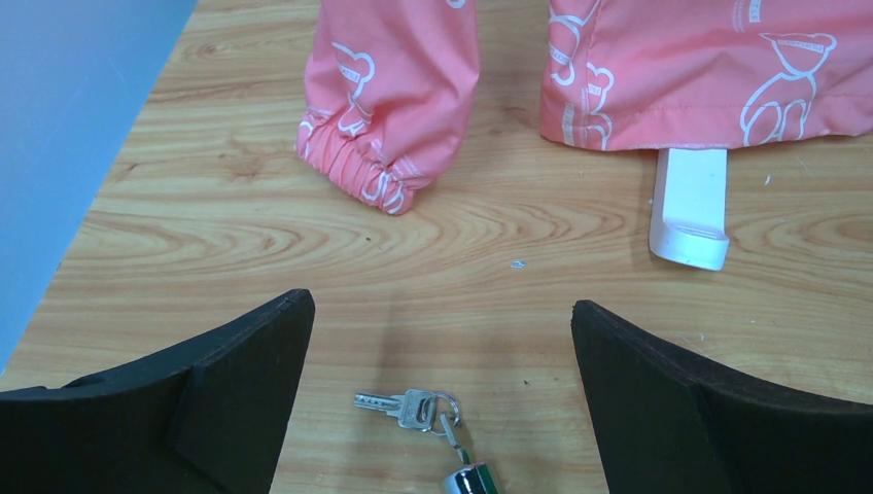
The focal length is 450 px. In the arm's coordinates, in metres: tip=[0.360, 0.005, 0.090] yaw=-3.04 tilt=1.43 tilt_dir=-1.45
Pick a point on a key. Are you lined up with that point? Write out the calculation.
Key: pixel (390, 402)
Spot straight below the gripper: (465, 372)
Offset right in the image ≈ -0.036 m
Offset up in the image ≈ -0.014 m
Image right, in the arm's axes = (cos(yaw), sin(yaw)) = (cos(-3.04), sin(-3.04)) = (-0.995, -0.101)
Image up, in the arm's axes = (-sin(yaw), cos(yaw)) = (0.101, -0.995)
Move = offset right · image right + offset up · image up = -0.036 · (-0.995, -0.101) + (-0.014) · (0.101, -0.995) = (0.034, 0.018) m
New position = tip + move = (0.360, 0.005) + (0.034, 0.018) = (0.394, 0.023) m
Length of the move = √(0.034² + 0.018²) = 0.038 m
Lined up (within 0.02 m)? 0.038 ≥ 0.02, so no
